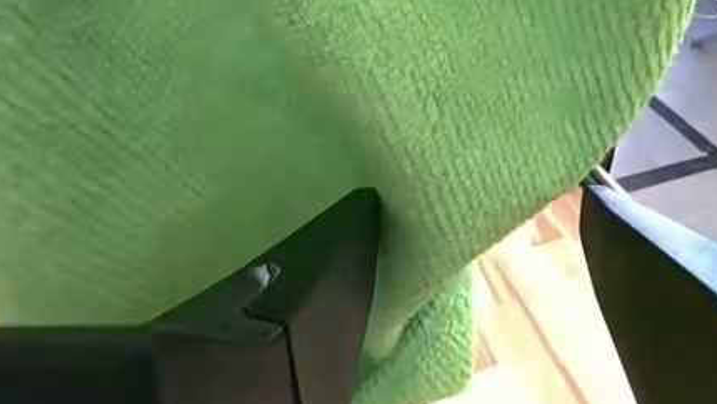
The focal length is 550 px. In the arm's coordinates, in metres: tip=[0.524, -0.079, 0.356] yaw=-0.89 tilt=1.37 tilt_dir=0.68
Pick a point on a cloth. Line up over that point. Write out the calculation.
Cloth: at (412, 25)
Where the gripper would land: (494, 216)
Error right in the image ≈ -0.014 m
Error up in the image ≈ 0.008 m
Image right, in the arm's axes = (cos(yaw), sin(yaw)) = (cos(-0.89), sin(-0.89)) = (0.629, -0.777)
Image up, in the arm's axes = (-sin(yaw), cos(yaw)) = (0.777, 0.629)
Move = error right · image right + error up · image up = -0.014 · (0.629, -0.777) + 0.008 · (0.777, 0.629) = (-0.003, 0.016) m
Target = tip + move = (0.524, -0.079) + (-0.003, 0.016) = (0.521, -0.063) m
Distance to move = √((-0.003)² + 0.016²) = 0.016 m
Lined up before moving (within 0.02 m)? 0.016 < 0.02, so yes
